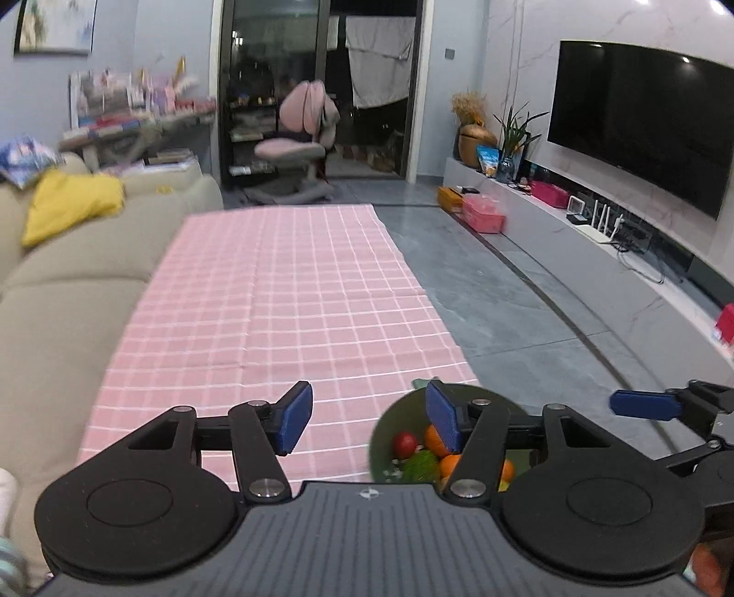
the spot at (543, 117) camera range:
1.81 metres
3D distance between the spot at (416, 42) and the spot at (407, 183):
1.40 metres
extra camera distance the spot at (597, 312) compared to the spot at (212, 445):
1.32 metres
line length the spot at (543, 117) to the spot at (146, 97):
2.76 metres
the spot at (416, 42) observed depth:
2.38 metres
